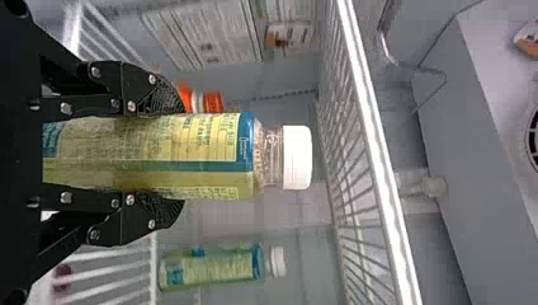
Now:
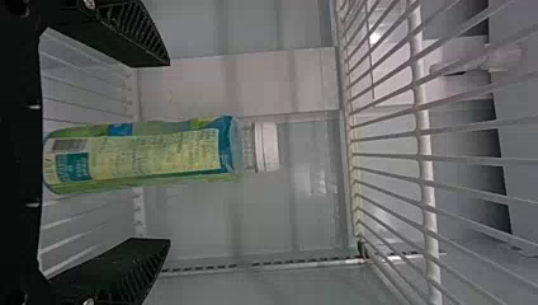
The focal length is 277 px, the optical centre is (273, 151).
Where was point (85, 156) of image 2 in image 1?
[181, 270]
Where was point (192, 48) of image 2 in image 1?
hidden
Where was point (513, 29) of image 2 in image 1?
[439, 168]
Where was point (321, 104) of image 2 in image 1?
[319, 221]
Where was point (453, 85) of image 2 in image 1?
[411, 203]
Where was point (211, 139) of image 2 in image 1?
[247, 258]
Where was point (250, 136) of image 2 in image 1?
[268, 254]
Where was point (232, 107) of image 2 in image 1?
[260, 224]
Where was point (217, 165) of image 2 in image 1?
[251, 274]
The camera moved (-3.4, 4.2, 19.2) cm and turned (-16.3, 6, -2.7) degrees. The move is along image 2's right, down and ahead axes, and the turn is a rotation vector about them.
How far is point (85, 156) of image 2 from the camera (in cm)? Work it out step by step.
In image 1: (181, 270)
Lens distortion: small
Without the rotation = (181, 270) rotated by (16.3, -6, 2.7) degrees = (152, 183)
Parallax in x = 152 − 85 = 67 px
Pixels from centre = 152 − 273 = -121 px
Depth = (focal length × move right − pixels from centre × move ahead) / parallax = (277 × (-3.4) − (-121) × 19.2) / 67 = (-941.8 − (-2323.2)) / 67 = 1381.4 / 67 = 20.6 cm
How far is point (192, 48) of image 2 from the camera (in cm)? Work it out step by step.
In image 1: hidden, so can't triangulate
Estimated depth ≈ 37.7 cm
